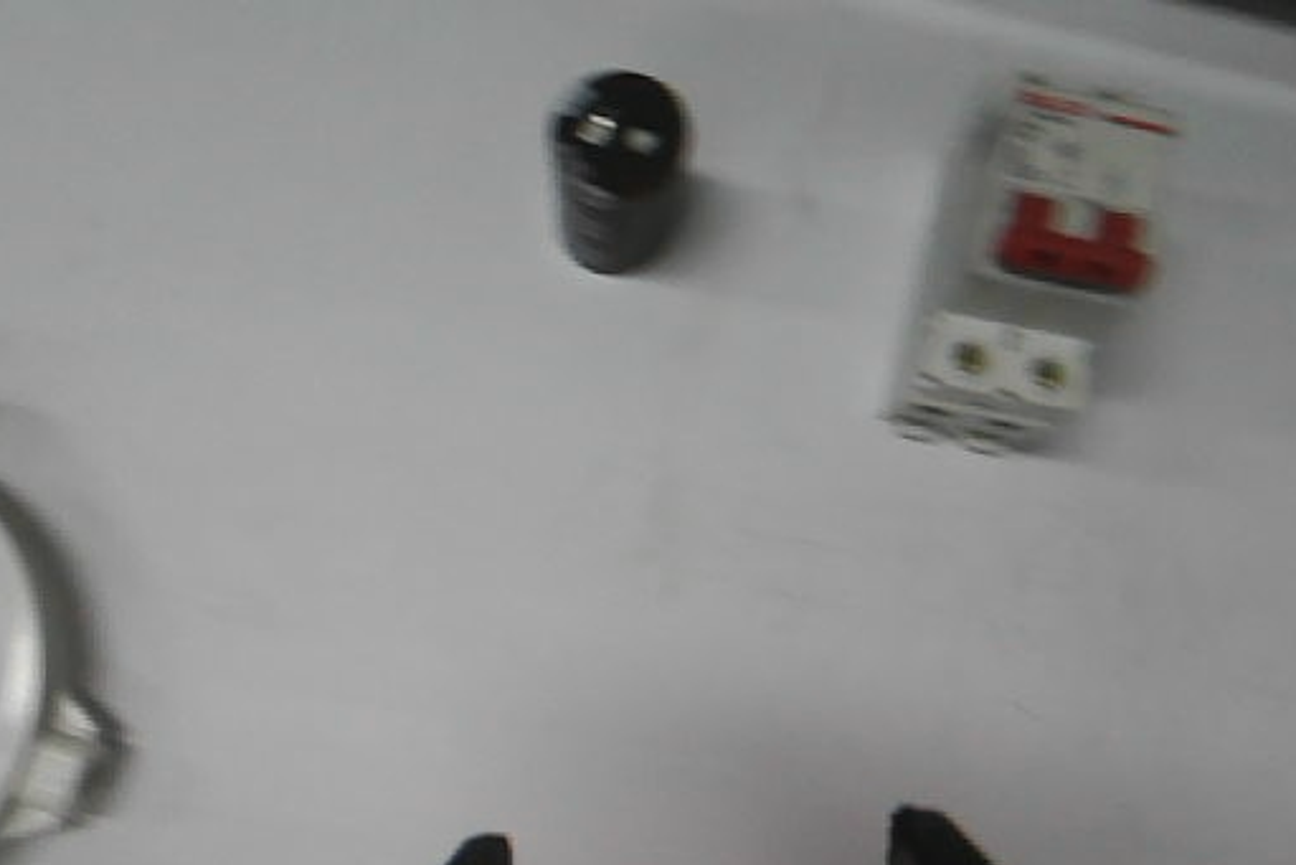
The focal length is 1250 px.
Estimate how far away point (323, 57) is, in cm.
31.9
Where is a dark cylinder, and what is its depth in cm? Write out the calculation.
Pixel: (617, 133)
Endpoints: (611, 72), (635, 265)
Size in pixels = √((635 - 611)² + (265 - 72)²) = 194 px
Actual size ≈ 4.6 cm
Depth = focal length × actual size / size in pixels = 1250 × 4.6 / 194 = 29.6 cm
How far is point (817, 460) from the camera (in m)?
0.314
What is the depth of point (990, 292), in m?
0.263
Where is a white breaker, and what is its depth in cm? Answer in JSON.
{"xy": [1041, 247], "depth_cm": 25.1}
